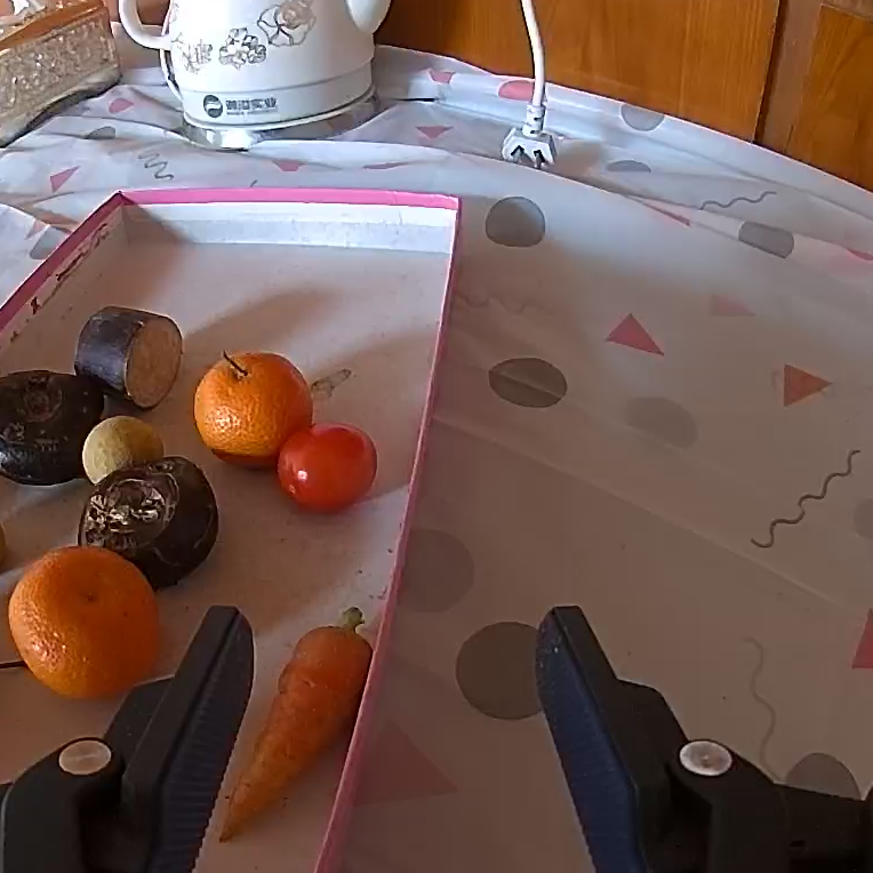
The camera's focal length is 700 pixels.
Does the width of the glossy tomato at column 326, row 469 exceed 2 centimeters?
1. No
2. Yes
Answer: 2
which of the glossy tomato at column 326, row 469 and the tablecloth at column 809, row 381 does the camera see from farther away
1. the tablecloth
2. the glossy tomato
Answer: 1
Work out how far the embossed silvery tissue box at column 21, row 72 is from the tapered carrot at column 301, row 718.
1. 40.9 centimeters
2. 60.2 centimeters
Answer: 2
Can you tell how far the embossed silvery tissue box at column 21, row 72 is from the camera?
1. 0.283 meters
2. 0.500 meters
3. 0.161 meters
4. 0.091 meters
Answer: 2
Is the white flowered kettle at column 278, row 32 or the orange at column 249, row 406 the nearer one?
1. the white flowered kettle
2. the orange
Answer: 2
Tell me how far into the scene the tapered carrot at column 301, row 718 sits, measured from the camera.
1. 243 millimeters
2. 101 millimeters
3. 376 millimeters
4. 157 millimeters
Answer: 4
